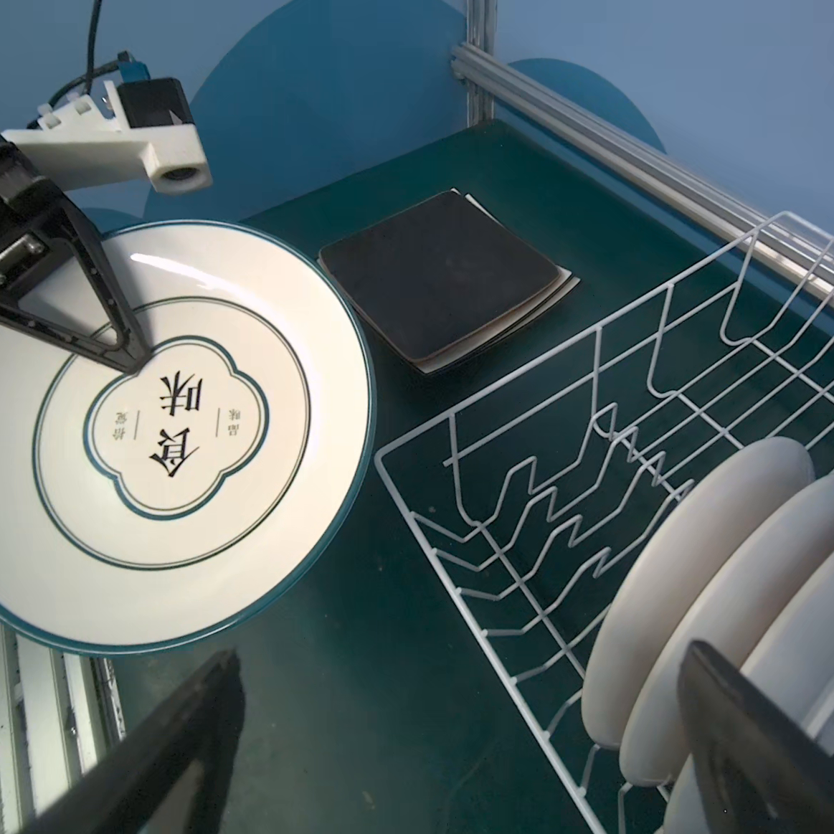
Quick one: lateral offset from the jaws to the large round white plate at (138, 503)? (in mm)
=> Probably 145 mm left.
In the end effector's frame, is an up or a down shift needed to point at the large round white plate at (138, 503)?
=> You'd move down.
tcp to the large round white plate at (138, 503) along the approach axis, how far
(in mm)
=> Something like 121 mm.
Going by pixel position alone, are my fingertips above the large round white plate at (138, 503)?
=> No.
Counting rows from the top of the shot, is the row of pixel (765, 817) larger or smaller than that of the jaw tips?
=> The row number is larger for pixel (765, 817).
